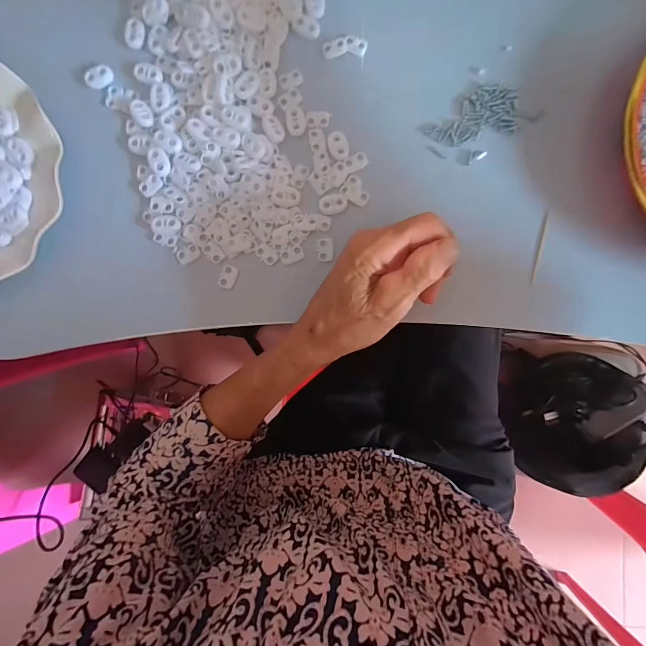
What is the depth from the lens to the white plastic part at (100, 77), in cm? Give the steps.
Opposite edges: (83, 77), (114, 77)
Actual size across the view ≈ 2.4 cm
Apparent size = 114 − 83 = 31 px
Focal length ≈ 360 px
Distance = focal length × actual size / apparent size = 360 × 2.4 / 31 = 27.9 cm
